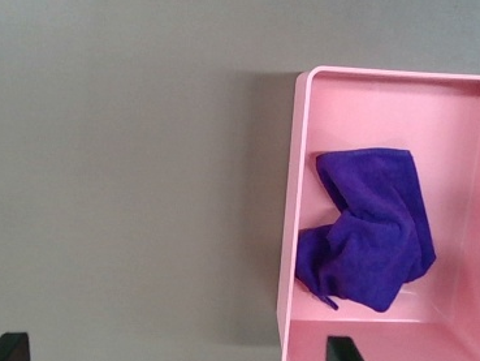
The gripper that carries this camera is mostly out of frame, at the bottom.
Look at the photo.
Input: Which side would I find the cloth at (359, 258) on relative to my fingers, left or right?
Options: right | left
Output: right
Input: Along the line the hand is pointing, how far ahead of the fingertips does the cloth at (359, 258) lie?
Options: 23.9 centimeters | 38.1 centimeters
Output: 38.1 centimeters
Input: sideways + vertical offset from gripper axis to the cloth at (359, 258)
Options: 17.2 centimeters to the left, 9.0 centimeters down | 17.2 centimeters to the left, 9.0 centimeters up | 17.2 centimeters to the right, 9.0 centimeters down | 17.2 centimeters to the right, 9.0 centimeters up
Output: 17.2 centimeters to the right, 9.0 centimeters down
